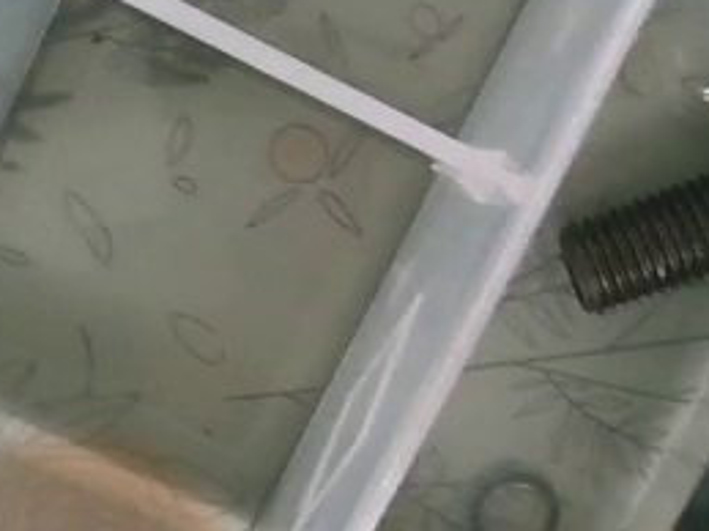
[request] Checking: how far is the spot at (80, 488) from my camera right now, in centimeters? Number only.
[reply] 17.7
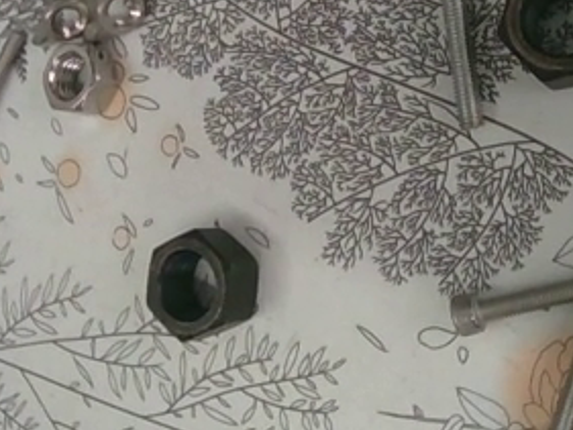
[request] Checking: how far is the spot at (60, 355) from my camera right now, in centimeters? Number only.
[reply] 22.8
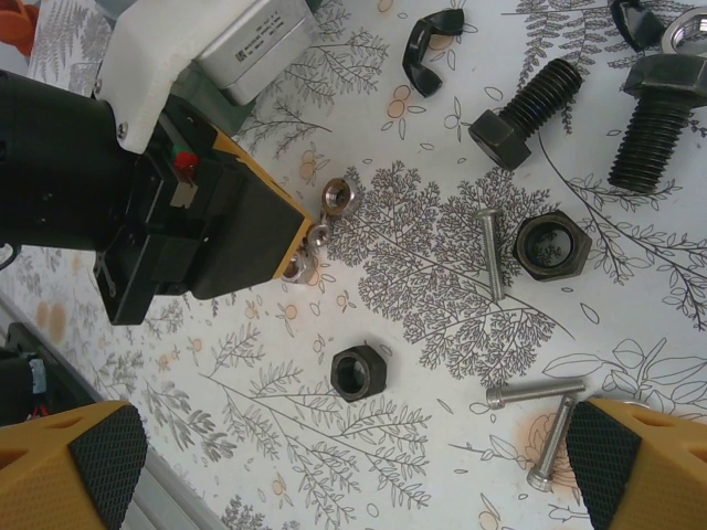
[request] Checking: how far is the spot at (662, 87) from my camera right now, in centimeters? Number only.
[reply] 13.1
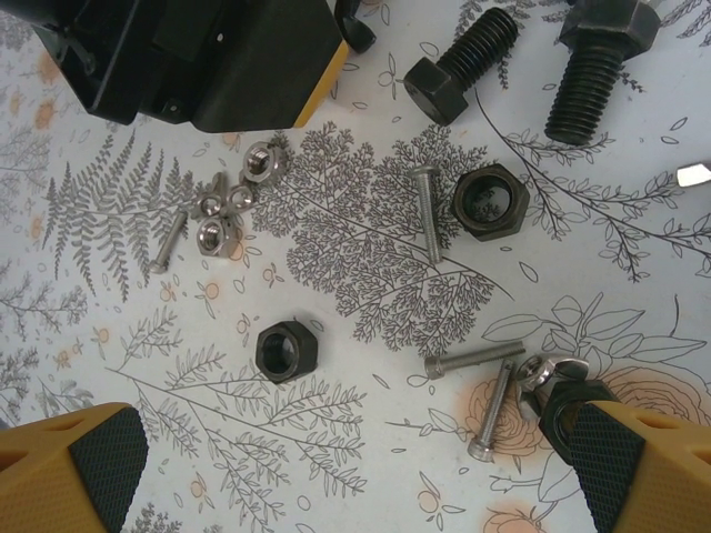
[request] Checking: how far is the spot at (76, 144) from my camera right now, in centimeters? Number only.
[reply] 28.7
